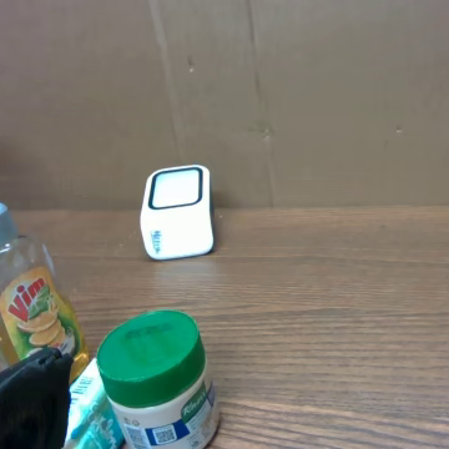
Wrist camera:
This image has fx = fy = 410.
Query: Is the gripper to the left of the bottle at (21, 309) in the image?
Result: No.
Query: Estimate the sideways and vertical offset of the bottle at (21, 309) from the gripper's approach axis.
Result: The alignment correction needed for the bottle at (21, 309) in the gripper frame is 20 centimetres left and 12 centimetres down.
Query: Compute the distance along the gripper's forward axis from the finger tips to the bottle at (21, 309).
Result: Approximately 18 centimetres.
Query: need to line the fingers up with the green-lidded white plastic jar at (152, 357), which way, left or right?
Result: Going by the photo, left.
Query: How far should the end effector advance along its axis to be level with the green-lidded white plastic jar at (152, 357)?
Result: 12 centimetres or so.
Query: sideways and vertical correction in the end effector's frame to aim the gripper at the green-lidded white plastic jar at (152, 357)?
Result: The gripper should go 8 centimetres left and 11 centimetres down.
